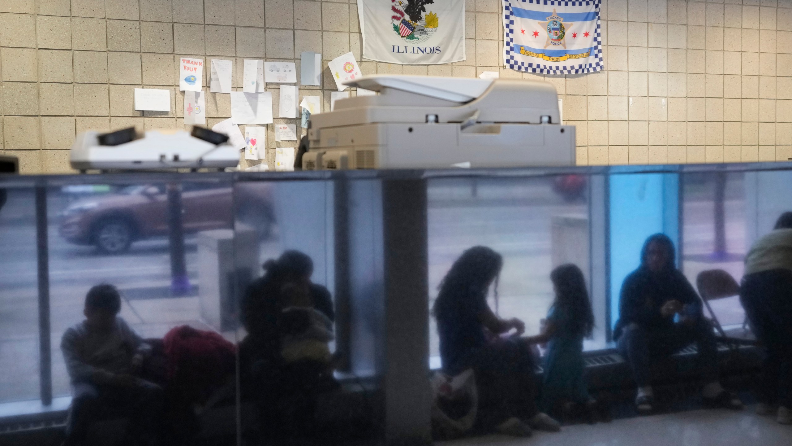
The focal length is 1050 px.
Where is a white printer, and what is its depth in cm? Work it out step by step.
Position in the image: (442, 124)
Edges: (309, 129), (573, 127)
Apparent span = √((573 - 309)² + (129 - 127)²) = 264 px
True span ≈ 62.0 cm
Depth = focal length · true span / apparent span = 1050 · 62.0 / 264 = 246.6 cm
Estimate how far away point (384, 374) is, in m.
2.285
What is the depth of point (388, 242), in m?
2.278
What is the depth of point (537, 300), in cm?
237.1
